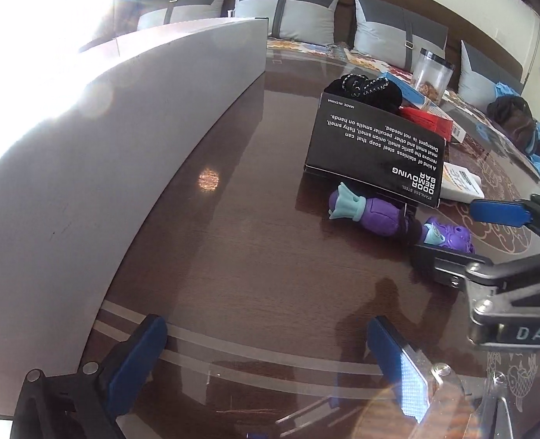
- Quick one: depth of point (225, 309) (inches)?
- 4.6 inches
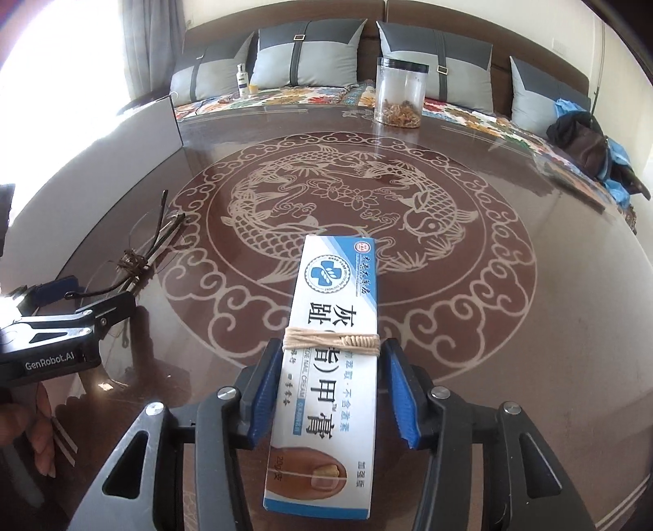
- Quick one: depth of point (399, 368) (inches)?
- 3.6 inches
